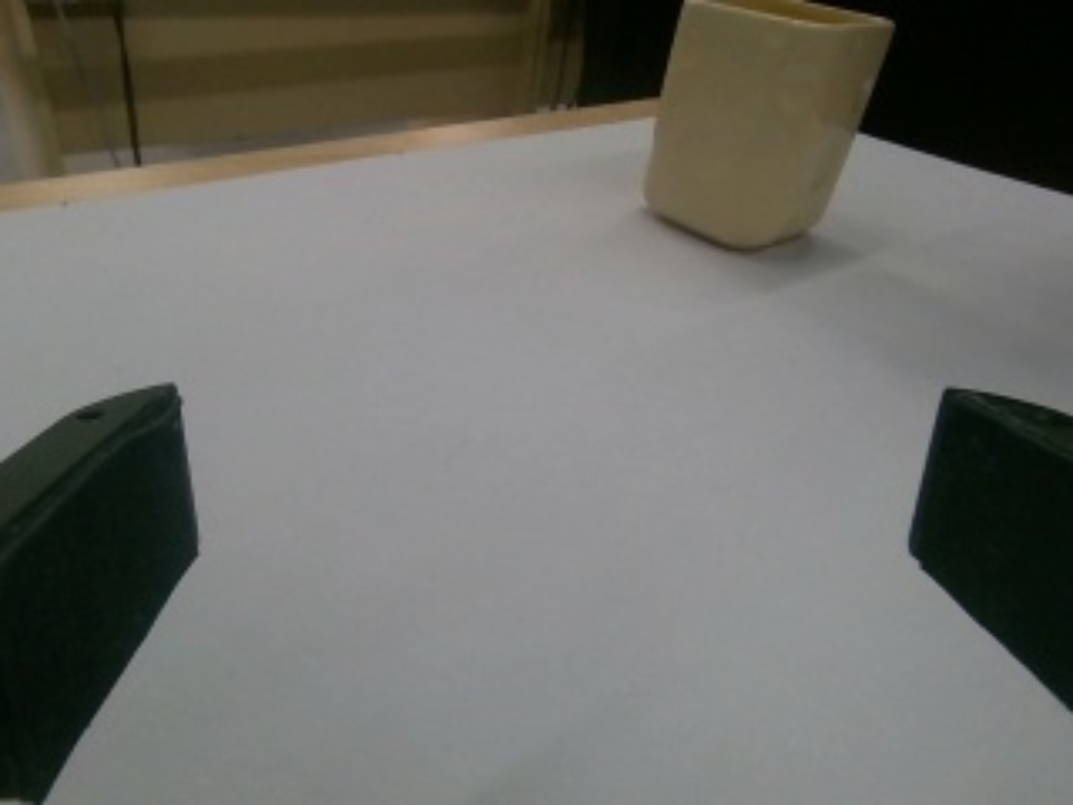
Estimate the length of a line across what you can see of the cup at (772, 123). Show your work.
Physical span: about 9.8 cm
Edge pixels: (661, 96), (849, 143)
Span in pixels = sqrt((849 - 661)^2 + (143 - 96)^2) = 194 px
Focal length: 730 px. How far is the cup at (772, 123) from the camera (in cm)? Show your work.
Depth = focal length * physical span / span in pixels = 730 * 9.8 / 194 = 36.9 cm
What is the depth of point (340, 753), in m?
0.155
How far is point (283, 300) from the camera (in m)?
0.304
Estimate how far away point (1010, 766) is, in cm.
16.6
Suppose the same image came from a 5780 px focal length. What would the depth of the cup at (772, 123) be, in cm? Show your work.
Depth = focal length * physical span / span in pixels = 5780 * 9.8 / 194 = 292.0 cm
